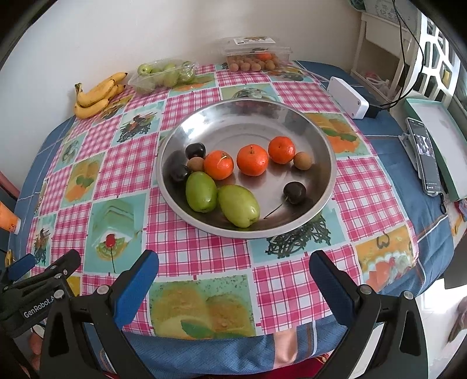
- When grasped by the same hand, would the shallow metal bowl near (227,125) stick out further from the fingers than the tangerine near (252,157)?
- Yes
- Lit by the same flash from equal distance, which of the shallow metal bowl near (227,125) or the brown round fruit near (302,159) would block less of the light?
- The brown round fruit
